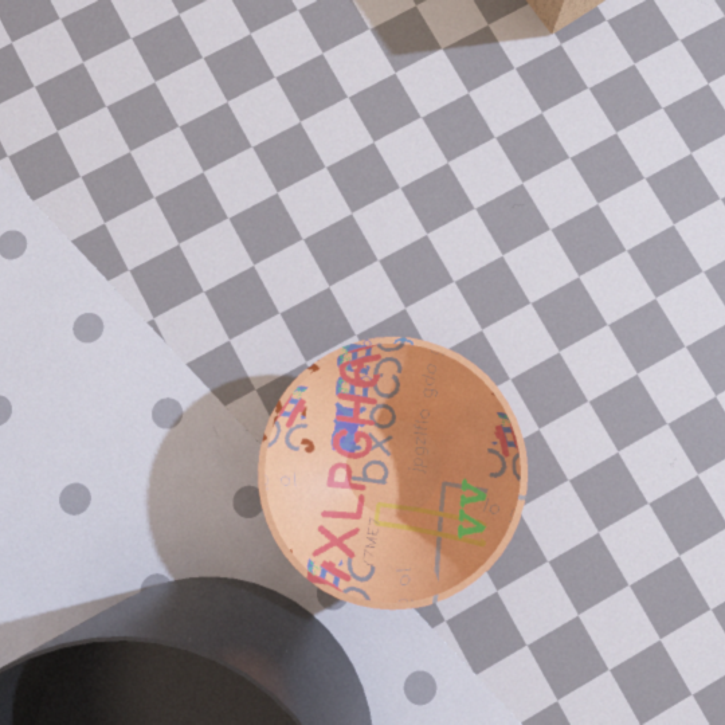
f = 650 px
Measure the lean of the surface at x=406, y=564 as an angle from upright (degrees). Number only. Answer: 45
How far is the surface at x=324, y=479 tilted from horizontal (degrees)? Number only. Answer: 42
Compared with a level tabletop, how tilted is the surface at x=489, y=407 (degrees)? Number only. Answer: 52
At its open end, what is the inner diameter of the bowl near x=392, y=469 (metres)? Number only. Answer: 0.095
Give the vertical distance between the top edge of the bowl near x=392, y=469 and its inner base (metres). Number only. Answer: 0.029
